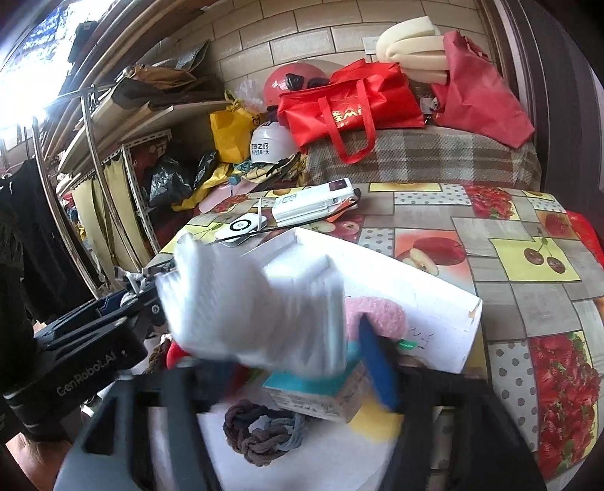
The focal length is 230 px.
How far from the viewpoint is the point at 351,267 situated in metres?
0.251

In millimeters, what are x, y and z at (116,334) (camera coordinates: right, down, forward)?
(-71, 31, 66)

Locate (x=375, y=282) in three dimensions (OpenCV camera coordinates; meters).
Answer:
(0.078, 0.028, 0.229)

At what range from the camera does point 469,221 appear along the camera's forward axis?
0.315m

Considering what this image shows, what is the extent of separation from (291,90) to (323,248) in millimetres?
616

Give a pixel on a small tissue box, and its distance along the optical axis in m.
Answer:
(317, 396), 0.104 m

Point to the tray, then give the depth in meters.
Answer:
[433,301], 0.177 meters

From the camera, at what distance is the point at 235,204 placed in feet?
1.834

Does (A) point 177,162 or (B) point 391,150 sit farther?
(A) point 177,162

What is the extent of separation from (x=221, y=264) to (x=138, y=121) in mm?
833

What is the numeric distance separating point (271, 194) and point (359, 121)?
0.296m

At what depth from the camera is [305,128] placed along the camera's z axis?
22.65 inches

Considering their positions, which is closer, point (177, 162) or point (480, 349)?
point (480, 349)

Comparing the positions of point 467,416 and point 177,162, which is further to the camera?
point 177,162

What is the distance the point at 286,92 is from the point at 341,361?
70.8 centimetres

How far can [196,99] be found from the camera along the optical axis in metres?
0.670

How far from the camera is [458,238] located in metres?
0.285

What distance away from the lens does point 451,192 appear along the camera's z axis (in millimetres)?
382

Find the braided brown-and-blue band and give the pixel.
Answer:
(259, 430)

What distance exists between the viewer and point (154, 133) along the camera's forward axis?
2.721 ft
